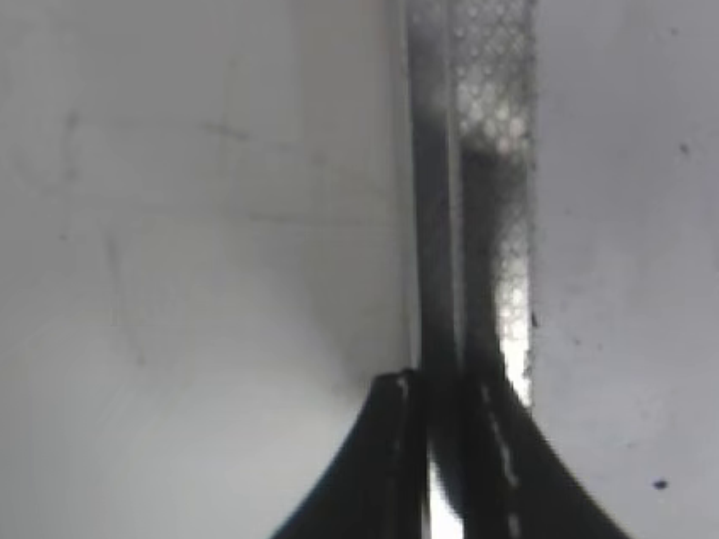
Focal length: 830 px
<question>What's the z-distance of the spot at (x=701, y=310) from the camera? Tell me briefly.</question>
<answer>Roughly 0.112 metres.</answer>
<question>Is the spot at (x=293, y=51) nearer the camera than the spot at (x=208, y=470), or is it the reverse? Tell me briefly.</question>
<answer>The spot at (x=293, y=51), it seems.</answer>
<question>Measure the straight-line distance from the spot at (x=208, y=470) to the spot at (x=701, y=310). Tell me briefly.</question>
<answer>0.073 metres</answer>
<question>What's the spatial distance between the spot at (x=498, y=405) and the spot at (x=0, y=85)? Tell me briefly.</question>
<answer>~0.072 metres</answer>
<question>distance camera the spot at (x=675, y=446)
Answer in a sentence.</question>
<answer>I'd estimate 0.120 metres.</answer>
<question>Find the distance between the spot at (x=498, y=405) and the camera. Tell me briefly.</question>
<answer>Close to 0.106 metres.</answer>
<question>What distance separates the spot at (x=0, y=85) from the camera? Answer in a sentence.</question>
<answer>I'd say 0.104 metres.</answer>
